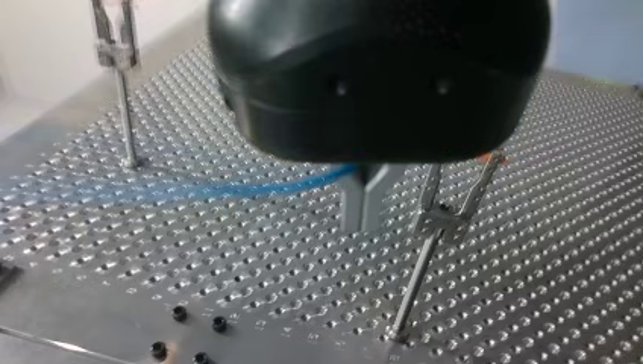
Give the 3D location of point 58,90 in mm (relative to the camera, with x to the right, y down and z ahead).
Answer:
(-952, -363, 1651)

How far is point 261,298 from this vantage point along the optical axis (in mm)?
357

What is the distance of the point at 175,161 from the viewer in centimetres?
47.3

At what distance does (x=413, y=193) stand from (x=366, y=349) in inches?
7.83

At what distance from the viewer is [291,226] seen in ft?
1.384

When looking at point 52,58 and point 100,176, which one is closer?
point 100,176

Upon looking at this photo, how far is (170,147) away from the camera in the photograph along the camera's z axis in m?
0.490

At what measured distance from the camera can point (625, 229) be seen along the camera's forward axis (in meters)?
0.486

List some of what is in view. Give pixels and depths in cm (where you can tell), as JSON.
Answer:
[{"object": "forked clip", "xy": [443, 223], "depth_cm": 27.4}, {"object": "perforated table", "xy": [575, 228], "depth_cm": 47.6}, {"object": "blue cable", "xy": [228, 188]}]

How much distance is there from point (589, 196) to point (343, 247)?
1.015 ft

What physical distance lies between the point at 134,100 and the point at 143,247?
0.243 m

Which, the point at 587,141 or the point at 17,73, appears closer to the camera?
the point at 587,141

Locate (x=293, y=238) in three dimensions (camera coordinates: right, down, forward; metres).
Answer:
(-0.029, 0.042, 0.411)

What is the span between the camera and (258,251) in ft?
1.291

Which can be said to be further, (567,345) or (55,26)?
(55,26)

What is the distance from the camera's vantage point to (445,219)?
0.272m

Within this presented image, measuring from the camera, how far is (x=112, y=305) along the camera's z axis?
1.097 feet

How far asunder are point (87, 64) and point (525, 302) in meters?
1.608
